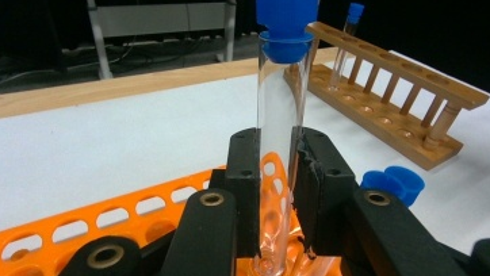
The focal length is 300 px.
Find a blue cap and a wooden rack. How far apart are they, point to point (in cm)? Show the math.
Blue cap: at (397, 180), depth ≈ 11.8 cm
Wooden rack: at (417, 135), depth ≈ 34.2 cm
Offset across the image ≈ 13.9 cm
Depth offset = 34.2 − 11.8 = 22.4 cm
Total distance = √(offset across the image² + depth offset²) = √(13.9² + 22.4²) = 26.4 cm
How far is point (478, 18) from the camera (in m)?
0.906
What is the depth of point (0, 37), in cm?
145.7
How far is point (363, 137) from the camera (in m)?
0.355
